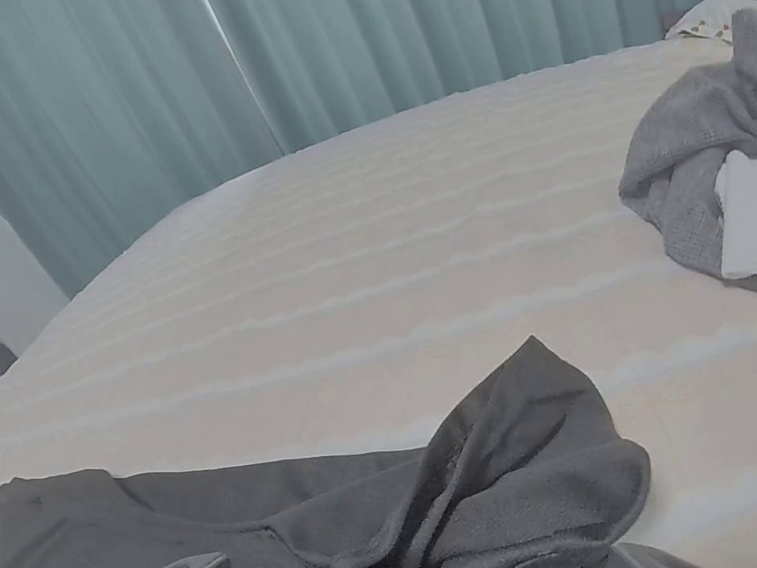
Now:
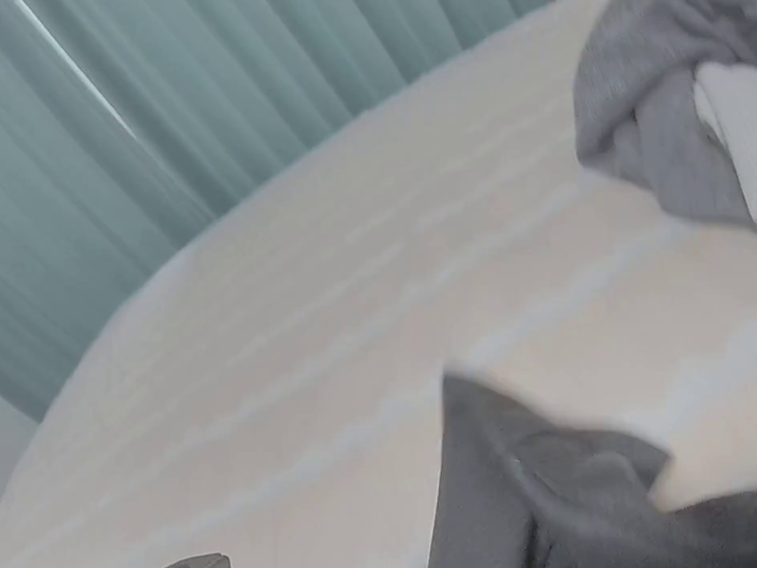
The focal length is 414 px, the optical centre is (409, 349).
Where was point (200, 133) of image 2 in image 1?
[298, 68]
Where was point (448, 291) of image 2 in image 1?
[487, 266]
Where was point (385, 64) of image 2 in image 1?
[487, 53]
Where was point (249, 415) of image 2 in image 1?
[303, 318]
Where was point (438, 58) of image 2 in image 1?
[538, 63]
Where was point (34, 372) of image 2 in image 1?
[76, 248]
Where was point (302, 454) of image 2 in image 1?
[344, 353]
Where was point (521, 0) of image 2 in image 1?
[633, 29]
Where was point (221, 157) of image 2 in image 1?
[311, 95]
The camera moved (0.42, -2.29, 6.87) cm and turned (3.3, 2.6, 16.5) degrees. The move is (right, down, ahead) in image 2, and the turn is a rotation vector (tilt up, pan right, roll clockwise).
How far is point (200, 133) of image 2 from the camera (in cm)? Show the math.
Match in image 1: (298, 68)
Lens distortion: too large to triangulate
Depth ≈ 113.2 cm
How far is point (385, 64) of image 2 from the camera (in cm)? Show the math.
Match in image 1: (487, 53)
Lens distortion: too large to triangulate
Depth ≈ 110.1 cm
